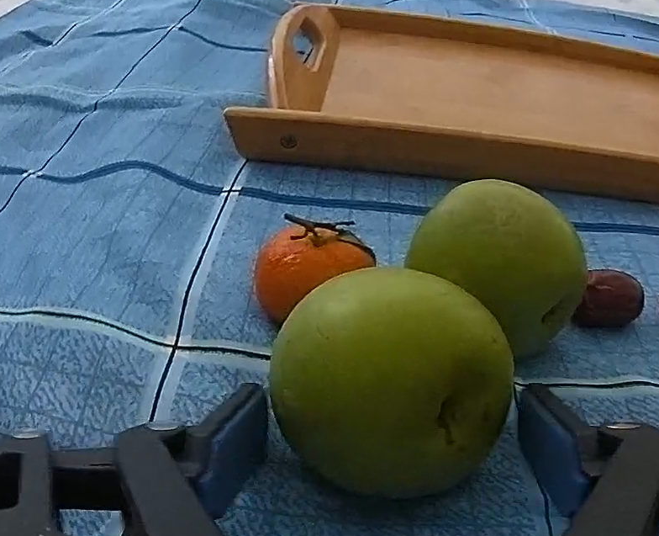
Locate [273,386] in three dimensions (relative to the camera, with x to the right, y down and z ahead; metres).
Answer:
(-0.013, 0.027, 0.141)

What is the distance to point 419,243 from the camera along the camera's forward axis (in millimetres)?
186

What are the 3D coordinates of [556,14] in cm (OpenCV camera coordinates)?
(25.3, -28.7, 63.7)

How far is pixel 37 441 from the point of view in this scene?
9.2 cm

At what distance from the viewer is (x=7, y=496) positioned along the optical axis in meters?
0.09

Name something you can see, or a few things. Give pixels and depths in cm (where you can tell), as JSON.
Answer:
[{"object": "mandarin", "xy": [309, 277]}, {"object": "green apple", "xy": [393, 378], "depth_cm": 12.5}]

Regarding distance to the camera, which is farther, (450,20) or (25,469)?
(450,20)

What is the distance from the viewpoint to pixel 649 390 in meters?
0.18

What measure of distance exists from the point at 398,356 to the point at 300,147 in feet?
0.60

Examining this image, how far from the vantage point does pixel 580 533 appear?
0.220ft

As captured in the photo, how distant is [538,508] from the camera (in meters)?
0.15

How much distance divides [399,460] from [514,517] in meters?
0.04

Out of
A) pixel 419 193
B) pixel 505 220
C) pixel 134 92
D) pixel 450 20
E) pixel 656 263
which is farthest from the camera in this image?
pixel 450 20

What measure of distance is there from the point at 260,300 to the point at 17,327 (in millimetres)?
82

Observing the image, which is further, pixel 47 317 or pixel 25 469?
pixel 47 317

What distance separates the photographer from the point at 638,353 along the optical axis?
19.8 centimetres

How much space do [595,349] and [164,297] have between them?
14.7cm

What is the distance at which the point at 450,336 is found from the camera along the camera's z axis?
0.422 feet
